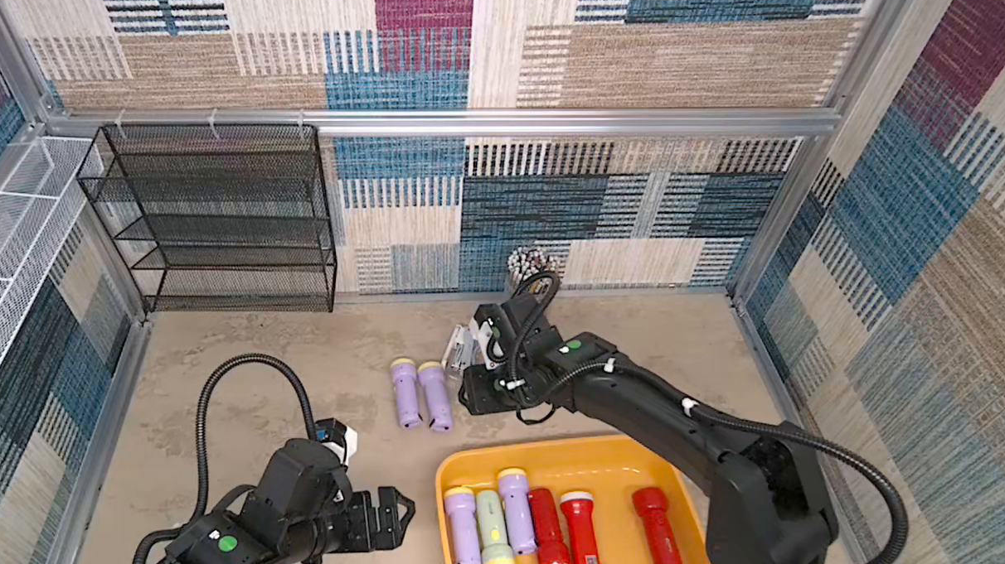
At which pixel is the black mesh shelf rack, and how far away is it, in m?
(203, 212), 1.110 m
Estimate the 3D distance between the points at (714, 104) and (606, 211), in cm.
23.7
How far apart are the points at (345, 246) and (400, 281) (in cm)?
13.6
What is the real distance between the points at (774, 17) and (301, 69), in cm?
66.0
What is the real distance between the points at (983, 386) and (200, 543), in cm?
87.7
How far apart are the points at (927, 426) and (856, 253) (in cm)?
27.4
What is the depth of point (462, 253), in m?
1.194
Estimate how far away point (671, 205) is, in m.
1.116
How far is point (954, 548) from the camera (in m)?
0.780
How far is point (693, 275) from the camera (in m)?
1.234
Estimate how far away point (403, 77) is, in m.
0.923
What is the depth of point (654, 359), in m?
1.127
